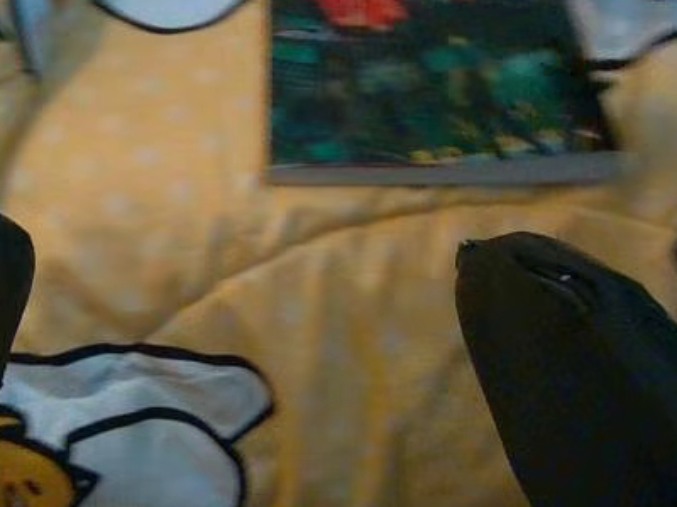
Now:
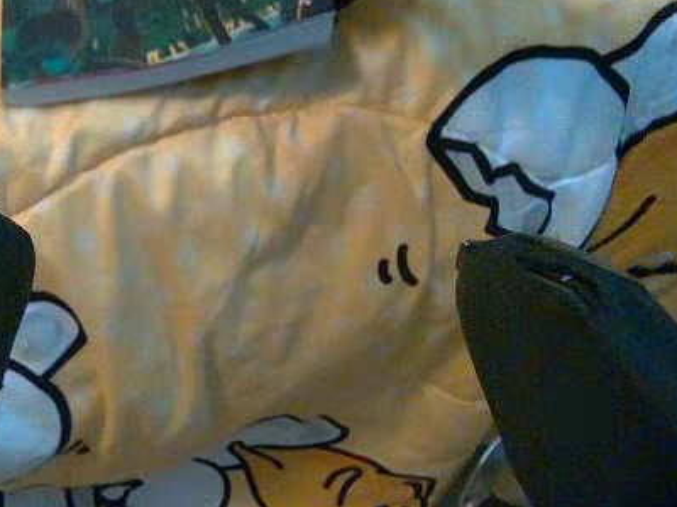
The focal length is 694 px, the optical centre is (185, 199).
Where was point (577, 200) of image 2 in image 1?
out of view
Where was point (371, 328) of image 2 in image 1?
hidden
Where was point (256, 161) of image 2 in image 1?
hidden
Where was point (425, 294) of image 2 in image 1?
hidden
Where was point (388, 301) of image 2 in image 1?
hidden
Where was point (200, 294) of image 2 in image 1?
[398, 383]
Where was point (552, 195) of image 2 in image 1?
out of view
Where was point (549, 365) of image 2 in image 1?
on the gripper
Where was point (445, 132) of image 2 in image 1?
out of view
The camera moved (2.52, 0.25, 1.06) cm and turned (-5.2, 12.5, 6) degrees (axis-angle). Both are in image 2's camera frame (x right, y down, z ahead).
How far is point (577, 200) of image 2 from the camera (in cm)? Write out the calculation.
In image 1: out of view, so can't triangulate
Estimated depth ≈ 34.6 cm
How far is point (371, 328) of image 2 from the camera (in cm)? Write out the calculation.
In image 1: hidden, so can't triangulate
Estimated depth ≈ 36.0 cm
